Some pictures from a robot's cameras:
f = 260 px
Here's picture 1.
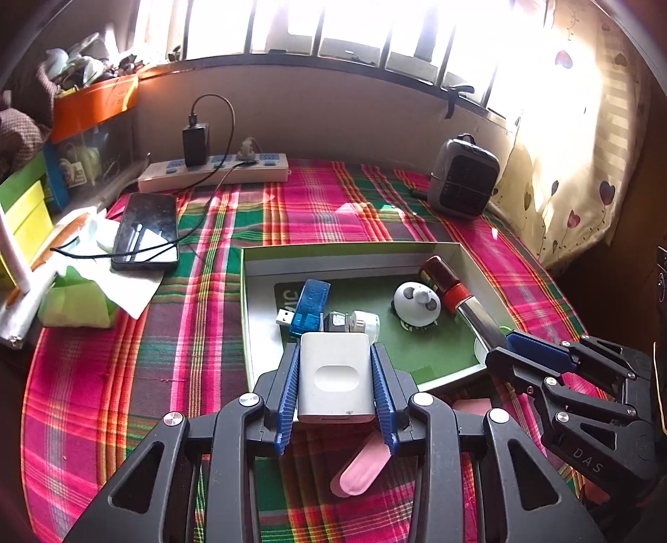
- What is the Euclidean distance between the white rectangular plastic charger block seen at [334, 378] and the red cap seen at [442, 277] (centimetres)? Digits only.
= 17.7
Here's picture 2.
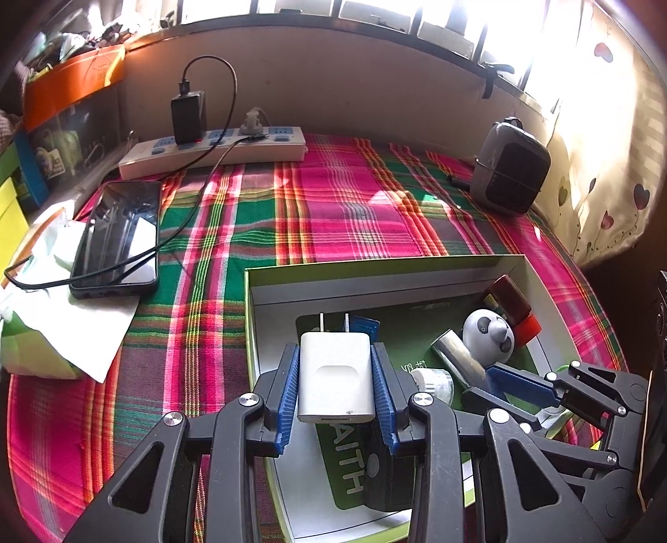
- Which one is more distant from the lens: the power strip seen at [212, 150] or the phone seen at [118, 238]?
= power strip
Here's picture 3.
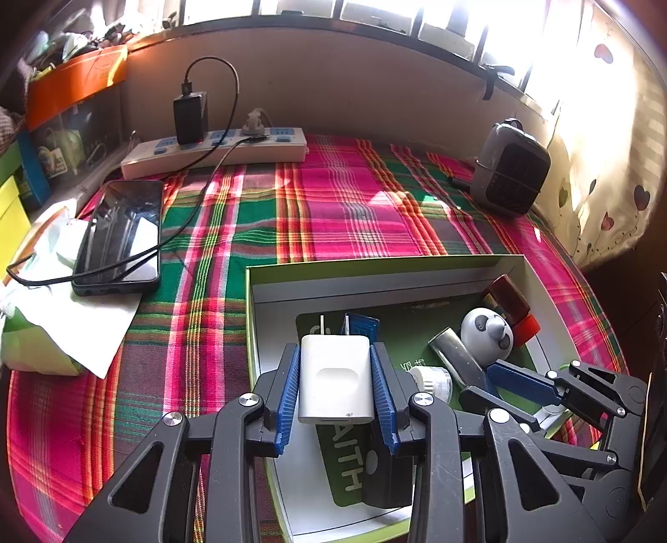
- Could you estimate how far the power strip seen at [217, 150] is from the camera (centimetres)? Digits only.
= 25.8
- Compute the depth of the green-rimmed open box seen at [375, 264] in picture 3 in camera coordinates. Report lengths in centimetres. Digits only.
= 15.7
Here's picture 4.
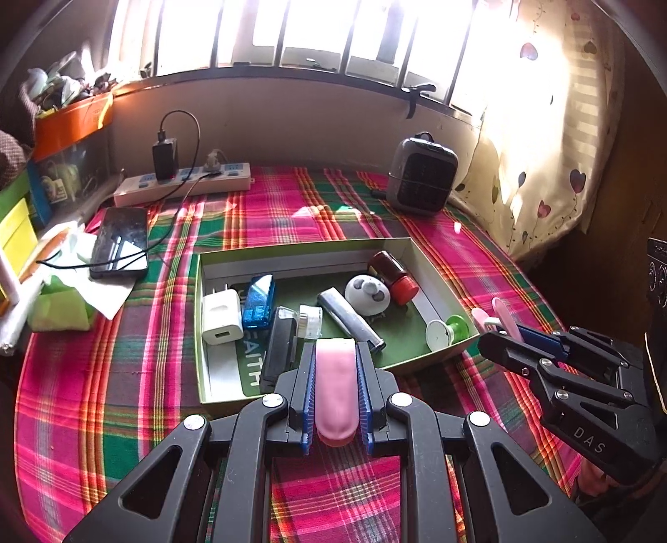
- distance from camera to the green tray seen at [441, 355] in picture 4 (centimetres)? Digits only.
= 20.4
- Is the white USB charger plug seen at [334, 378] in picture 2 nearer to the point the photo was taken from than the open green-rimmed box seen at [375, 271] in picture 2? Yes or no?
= yes
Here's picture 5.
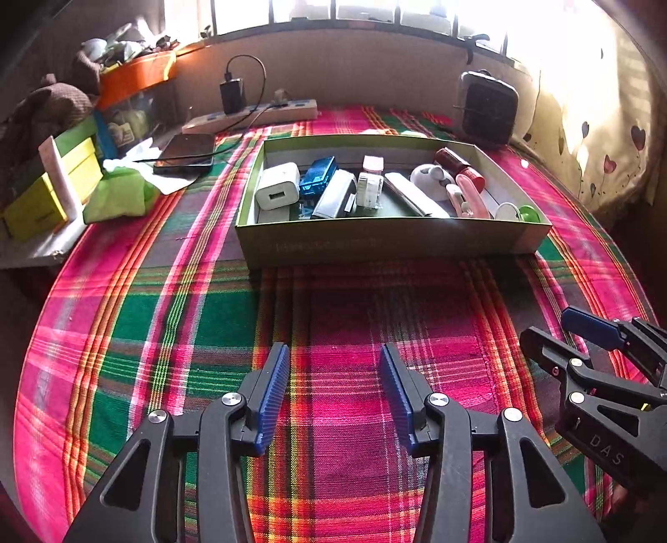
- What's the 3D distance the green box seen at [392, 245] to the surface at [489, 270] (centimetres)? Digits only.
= 8.1
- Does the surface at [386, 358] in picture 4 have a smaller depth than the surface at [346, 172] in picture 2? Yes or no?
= yes
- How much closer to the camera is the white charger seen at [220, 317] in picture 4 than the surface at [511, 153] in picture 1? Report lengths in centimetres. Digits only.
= 27.6
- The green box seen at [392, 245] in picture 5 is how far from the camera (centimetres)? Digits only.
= 15.4
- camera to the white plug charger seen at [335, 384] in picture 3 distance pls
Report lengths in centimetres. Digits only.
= 10.0
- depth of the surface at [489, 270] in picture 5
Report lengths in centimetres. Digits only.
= 16.4
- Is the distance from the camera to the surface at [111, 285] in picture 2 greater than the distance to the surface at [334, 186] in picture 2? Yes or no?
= no
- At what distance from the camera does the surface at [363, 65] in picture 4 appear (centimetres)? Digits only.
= 41.1
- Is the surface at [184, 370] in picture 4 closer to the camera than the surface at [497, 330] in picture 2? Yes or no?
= no
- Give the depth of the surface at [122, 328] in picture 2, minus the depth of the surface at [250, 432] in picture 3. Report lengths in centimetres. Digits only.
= 5.5
